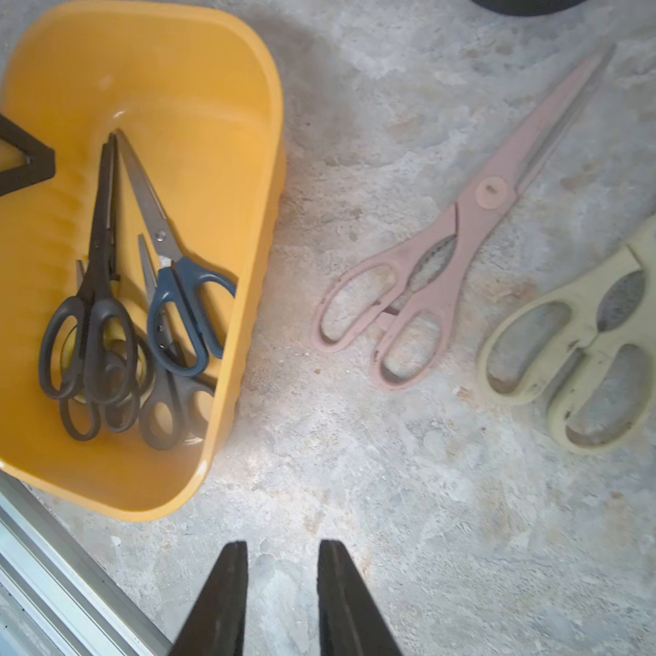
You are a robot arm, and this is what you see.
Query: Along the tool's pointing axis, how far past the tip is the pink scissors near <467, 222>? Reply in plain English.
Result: The along-axis distance from the fingertips to the pink scissors near <467, 222> works out to 15.5 cm.
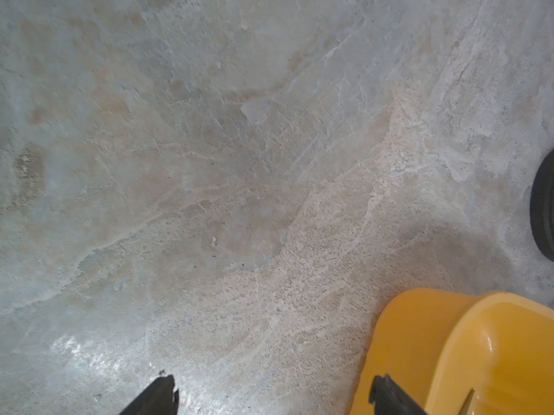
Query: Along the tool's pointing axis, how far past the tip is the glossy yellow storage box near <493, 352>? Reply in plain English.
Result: The along-axis distance from the fingertips to the glossy yellow storage box near <493, 352> works out to 10.2 cm.
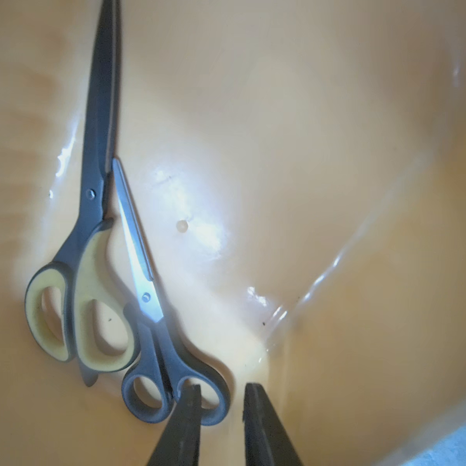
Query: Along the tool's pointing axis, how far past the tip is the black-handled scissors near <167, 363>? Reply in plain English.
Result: The along-axis distance from the fingertips to the black-handled scissors near <167, 363> works out to 4.2 cm.
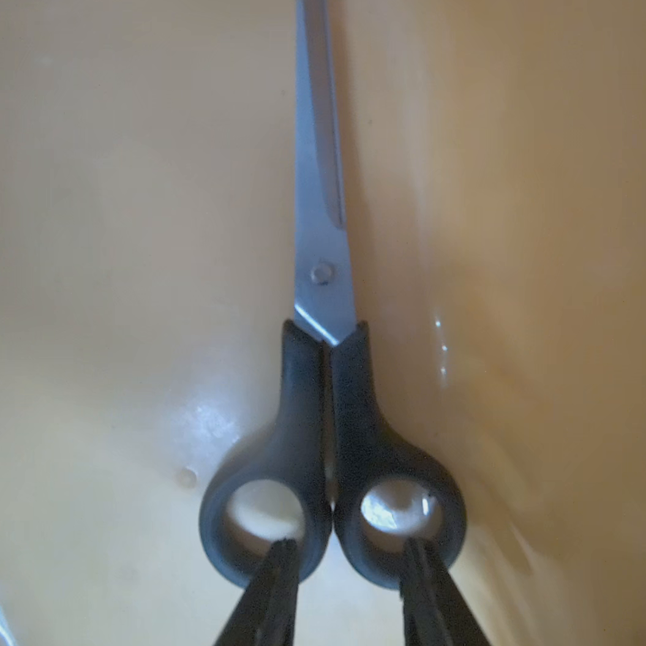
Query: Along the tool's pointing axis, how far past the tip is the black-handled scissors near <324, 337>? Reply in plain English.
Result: The along-axis distance from the fingertips to the black-handled scissors near <324, 337> works out to 2.4 cm.
